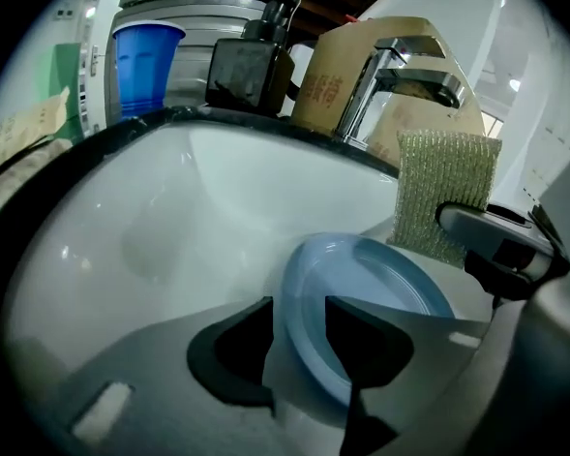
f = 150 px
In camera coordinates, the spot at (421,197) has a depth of 95 mm.
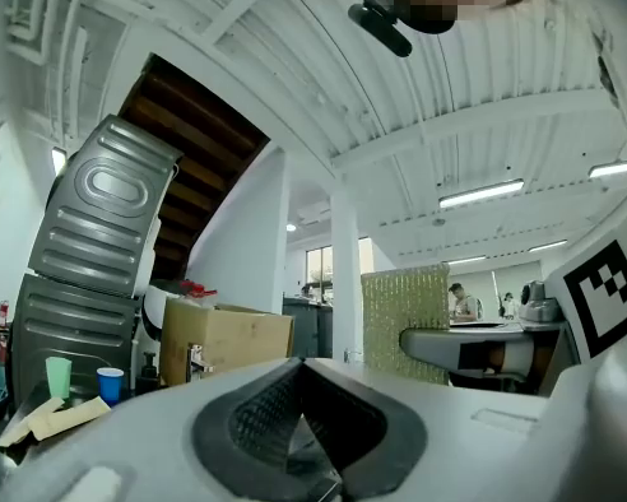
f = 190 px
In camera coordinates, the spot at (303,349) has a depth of 1500 mm.
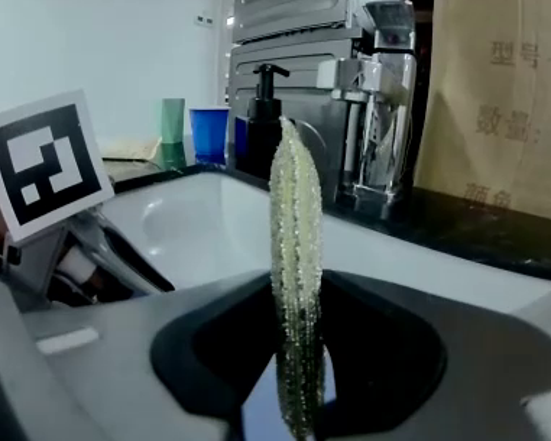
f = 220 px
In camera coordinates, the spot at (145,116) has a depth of 1736 mm.
